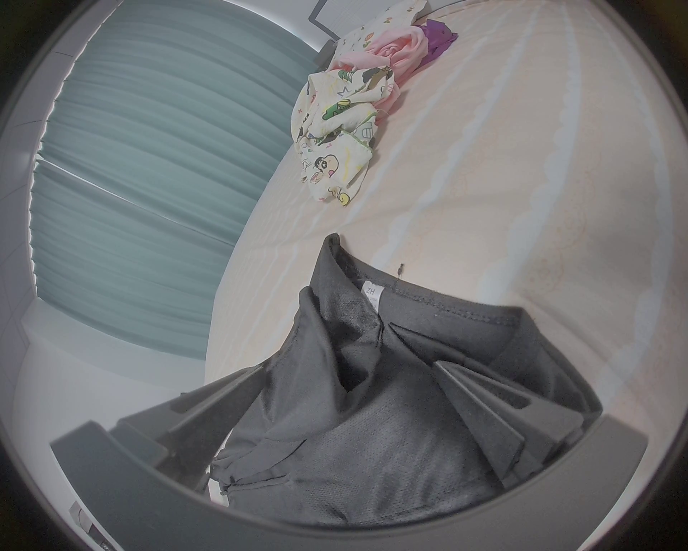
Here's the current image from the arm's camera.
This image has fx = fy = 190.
Question: What depth would a depth sensor at the camera report for the point at x=360, y=224?
A) 87 mm
B) 367 mm
C) 42 mm
D) 179 mm
Answer: D)

Question: For my depth test, please say which of the point at x=223, y=321 and the point at x=245, y=393 is the farther object.
A) the point at x=223, y=321
B) the point at x=245, y=393
Answer: A)

Question: I want to know how far the point at x=392, y=313 is from the camera.
A) 246 mm
B) 123 mm
C) 348 mm
D) 174 mm
Answer: B)

